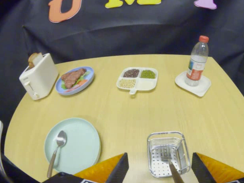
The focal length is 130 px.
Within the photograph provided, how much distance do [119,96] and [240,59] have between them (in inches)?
36.08

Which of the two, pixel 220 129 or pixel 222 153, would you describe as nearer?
pixel 222 153

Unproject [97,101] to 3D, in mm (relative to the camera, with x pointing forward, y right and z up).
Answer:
(483, -97, -40)

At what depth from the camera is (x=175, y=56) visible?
68.2cm

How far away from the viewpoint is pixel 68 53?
0.89 meters

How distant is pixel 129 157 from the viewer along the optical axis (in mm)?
288

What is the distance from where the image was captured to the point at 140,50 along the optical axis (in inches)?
32.95

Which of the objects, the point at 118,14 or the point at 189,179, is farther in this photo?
the point at 118,14

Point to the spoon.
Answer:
(57,149)

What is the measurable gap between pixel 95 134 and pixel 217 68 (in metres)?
0.68

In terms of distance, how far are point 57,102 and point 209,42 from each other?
0.99 m

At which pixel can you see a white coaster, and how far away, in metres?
(193, 84), 0.429 metres

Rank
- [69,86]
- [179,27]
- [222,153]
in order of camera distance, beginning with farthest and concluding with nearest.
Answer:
[179,27] > [69,86] > [222,153]

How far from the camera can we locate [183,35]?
697 millimetres

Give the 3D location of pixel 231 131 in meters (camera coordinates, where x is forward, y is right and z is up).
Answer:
(0.260, 0.323, -0.139)

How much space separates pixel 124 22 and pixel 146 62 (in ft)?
1.19

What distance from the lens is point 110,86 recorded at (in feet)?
1.78

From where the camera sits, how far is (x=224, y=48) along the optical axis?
0.63m

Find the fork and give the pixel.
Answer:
(174, 175)

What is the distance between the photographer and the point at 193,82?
0.42 metres
